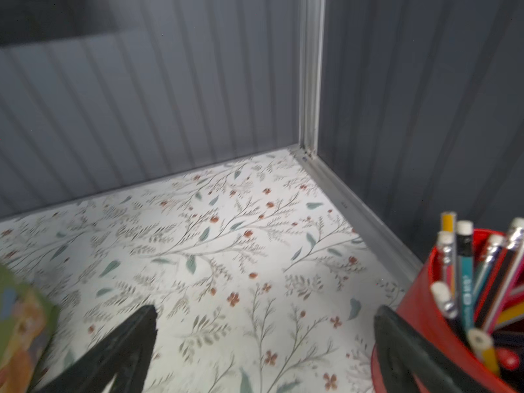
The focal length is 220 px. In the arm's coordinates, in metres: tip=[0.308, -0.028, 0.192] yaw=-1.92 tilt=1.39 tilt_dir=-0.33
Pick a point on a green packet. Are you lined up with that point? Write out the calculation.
Green packet: pixel (11, 317)
Where the gripper would land if lowered straight down: below the picture
Gap right in the picture ≈ -0.269 m
Gap up in the picture ≈ 0.065 m
Picture right, in the arm's axes = (cos(yaw), sin(yaw)) = (cos(-1.92), sin(-1.92)) = (-0.342, -0.940)
Picture up, in the arm's axes = (-sin(yaw), cos(yaw)) = (0.940, -0.342)
Move = gap right · picture right + gap up · picture up = -0.269 · (-0.342, -0.940) + 0.065 · (0.940, -0.342) = (0.153, 0.231) m
Goal = tip + move = (0.308, -0.028) + (0.153, 0.231) = (0.461, 0.203) m
Distance to move = √(0.153² + 0.231²) = 0.277 m
Lined up (within 0.02 m)? 0.277 ≥ 0.02, so no
